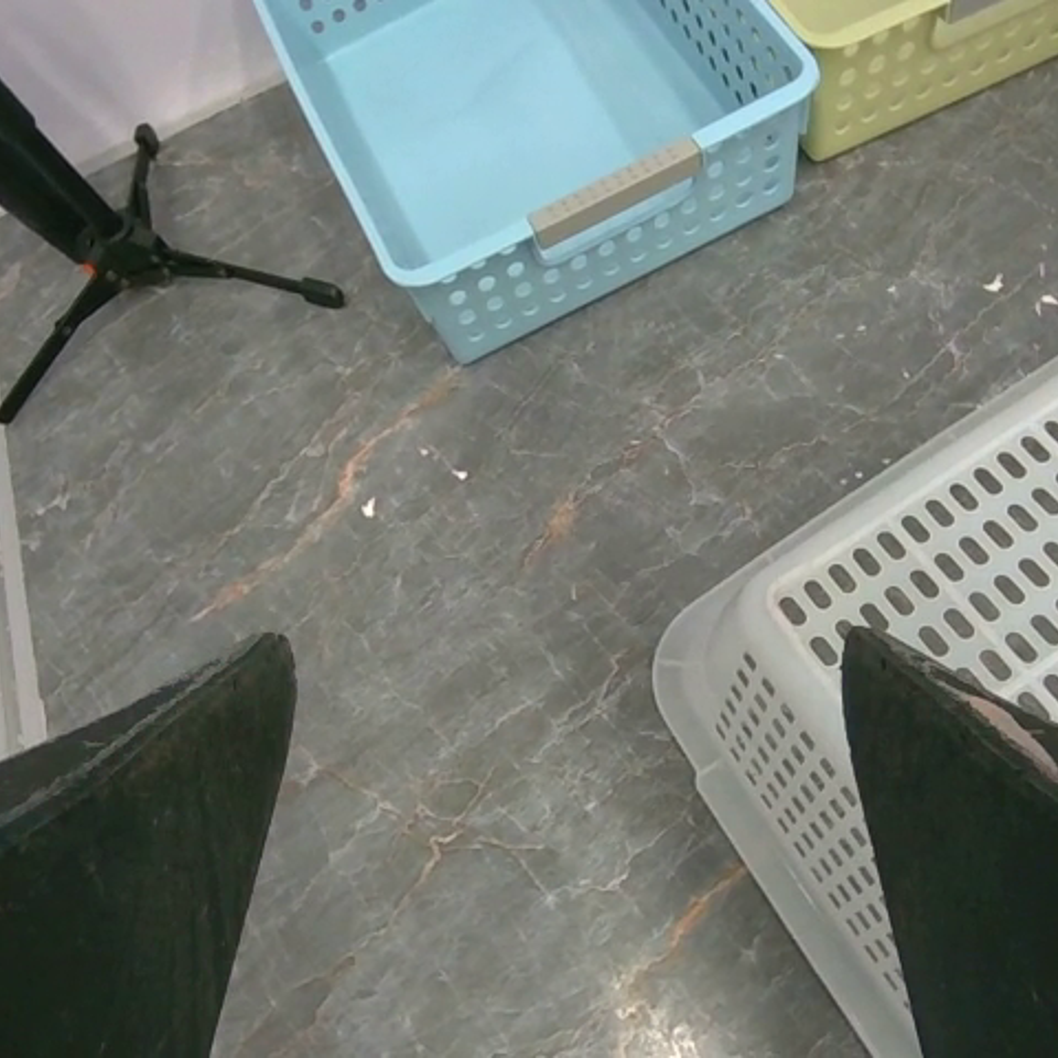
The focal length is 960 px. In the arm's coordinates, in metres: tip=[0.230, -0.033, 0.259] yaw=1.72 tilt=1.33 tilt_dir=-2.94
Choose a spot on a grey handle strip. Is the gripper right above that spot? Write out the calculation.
Grey handle strip: at (666, 166)
Going straight down, the gripper lands at: (712, 846)
Error right in the image ≈ 0.007 m, after correcting for the viewing angle (in raw pixels, the point is left of the landing spot)
Error up in the image ≈ 0.267 m
Image right, in the arm's axes = (cos(yaw), sin(yaw)) = (cos(1.72), sin(1.72)) = (-0.149, 0.989)
Image up, in the arm's axes = (-sin(yaw), cos(yaw)) = (-0.989, -0.149)
Move = error right · image right + error up · image up = 0.007 · (-0.149, 0.989) + 0.267 · (-0.989, -0.149) = (-0.265, -0.033) m
Target = tip + move = (0.230, -0.033) + (-0.265, -0.033) = (-0.035, -0.066) m
Length of the move = √((-0.265)² + (-0.033)²) = 0.267 m
Lined up (within 0.02 m)? 0.267 ≥ 0.02, so no
